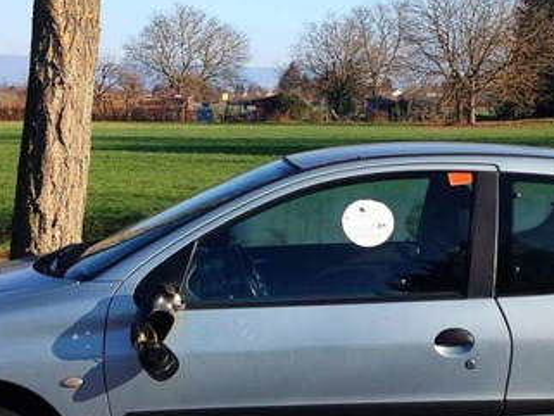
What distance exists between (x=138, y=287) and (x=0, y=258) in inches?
324

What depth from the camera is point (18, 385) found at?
4048 millimetres

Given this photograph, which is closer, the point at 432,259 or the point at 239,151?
the point at 432,259

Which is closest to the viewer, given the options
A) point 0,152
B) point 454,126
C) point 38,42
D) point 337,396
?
point 337,396

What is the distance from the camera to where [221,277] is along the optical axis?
415cm

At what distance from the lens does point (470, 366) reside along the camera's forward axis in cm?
399

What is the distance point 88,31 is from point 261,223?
2.75m

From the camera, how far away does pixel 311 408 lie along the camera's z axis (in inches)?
157

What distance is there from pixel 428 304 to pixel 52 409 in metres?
1.47

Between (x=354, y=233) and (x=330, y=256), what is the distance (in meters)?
0.14

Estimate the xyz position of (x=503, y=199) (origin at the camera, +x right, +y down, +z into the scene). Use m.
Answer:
(0.89, -0.03, 4.20)

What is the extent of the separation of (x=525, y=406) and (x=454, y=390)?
0.92 ft

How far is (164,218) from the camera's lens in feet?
15.4

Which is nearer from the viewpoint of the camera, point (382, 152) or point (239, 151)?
point (382, 152)

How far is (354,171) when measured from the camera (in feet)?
14.0

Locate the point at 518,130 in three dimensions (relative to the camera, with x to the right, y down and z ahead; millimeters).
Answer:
(13947, -4490, 61605)

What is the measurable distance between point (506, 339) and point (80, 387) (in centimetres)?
160

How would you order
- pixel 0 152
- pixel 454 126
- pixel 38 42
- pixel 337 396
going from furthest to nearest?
1. pixel 454 126
2. pixel 0 152
3. pixel 38 42
4. pixel 337 396

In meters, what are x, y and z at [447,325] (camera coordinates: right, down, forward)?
(0.64, 0.44, 4.01)

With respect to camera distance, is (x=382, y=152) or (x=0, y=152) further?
(x=0, y=152)

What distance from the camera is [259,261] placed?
4.26 meters

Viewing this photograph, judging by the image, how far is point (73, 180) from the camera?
6654 mm

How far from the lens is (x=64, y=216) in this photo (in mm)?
6675
